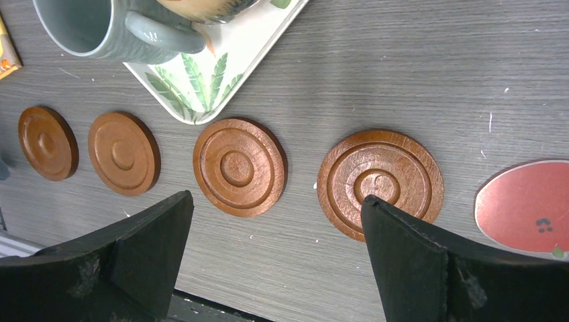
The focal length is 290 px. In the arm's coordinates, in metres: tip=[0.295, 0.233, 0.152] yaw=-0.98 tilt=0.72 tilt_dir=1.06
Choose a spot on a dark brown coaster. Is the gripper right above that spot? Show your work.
Dark brown coaster: pixel (378, 164)
Spot straight below the gripper: (329, 151)
Gap right in the picture ≈ 0.043 m
Gap up in the picture ≈ -0.008 m
Picture right, in the arm's axes = (cos(yaw), sin(yaw)) = (cos(-0.98), sin(-0.98)) = (0.557, -0.830)
Picture up, in the arm's axes = (-sin(yaw), cos(yaw)) = (0.830, 0.557)
Move = gap right × picture right + gap up × picture up = 0.043 × (0.557, -0.830) + (-0.008) × (0.830, 0.557) = (0.017, -0.040) m
Target = tip + move = (0.295, 0.233) + (0.017, -0.040) = (0.312, 0.193) m
Length of the move = √(0.017² + (-0.040)²) = 0.043 m
Lined up (within 0.02 m)? 0.043 ≥ 0.02, so no
